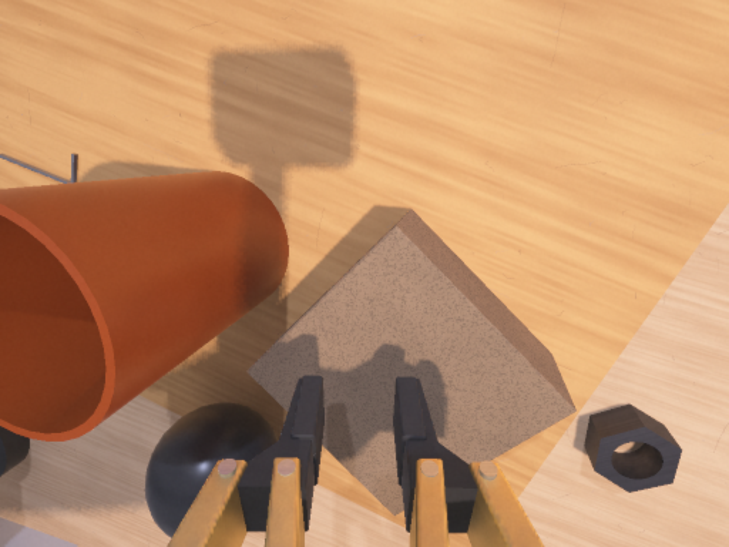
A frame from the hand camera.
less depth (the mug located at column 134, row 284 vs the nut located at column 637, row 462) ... the mug
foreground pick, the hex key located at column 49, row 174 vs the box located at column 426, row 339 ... the box
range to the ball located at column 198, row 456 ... 18.7 centimetres
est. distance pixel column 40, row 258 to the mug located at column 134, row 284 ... 7.5 centimetres
